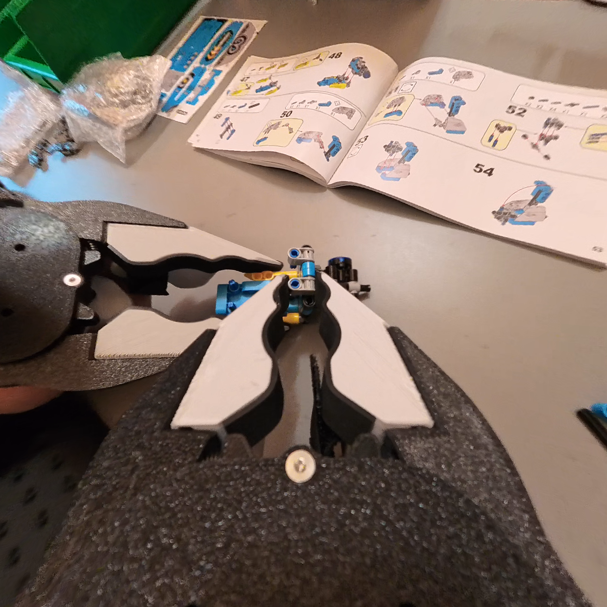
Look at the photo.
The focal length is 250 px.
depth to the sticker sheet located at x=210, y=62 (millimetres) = 324
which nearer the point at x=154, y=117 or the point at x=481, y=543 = point at x=481, y=543
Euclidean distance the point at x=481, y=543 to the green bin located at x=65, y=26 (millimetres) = 534
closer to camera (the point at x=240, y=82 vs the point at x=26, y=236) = point at x=26, y=236
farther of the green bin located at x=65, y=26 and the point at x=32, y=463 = green bin located at x=65, y=26
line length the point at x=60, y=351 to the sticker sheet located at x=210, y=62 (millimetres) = 390
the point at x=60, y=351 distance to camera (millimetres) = 113
